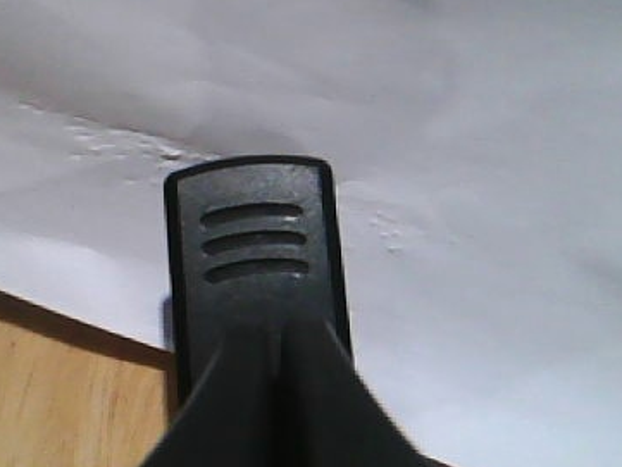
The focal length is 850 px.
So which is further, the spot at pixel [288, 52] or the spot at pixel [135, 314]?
the spot at pixel [288, 52]
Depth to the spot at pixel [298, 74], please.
around 26.2 cm
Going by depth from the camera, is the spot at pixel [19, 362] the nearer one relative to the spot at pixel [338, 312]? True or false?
false
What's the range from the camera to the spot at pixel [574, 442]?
around 21.4 cm
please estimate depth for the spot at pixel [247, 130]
around 25.5 cm
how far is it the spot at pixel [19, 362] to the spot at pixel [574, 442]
around 13.9 cm
